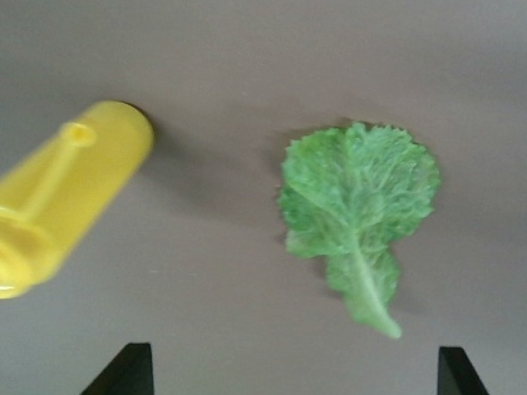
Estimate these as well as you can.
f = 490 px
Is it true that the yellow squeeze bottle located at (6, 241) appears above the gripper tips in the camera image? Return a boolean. True.
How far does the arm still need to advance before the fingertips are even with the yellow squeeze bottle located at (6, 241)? About 4.7 cm, forward only.
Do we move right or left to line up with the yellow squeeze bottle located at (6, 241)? Left.
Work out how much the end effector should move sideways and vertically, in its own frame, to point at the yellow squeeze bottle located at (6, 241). Move 12.8 cm left and 2.8 cm up.
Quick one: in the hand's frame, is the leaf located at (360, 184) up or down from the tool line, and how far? Go 3.7 cm up.
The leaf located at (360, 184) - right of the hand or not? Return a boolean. true
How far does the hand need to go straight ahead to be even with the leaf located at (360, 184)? The leaf located at (360, 184) is 17.3 cm ahead.
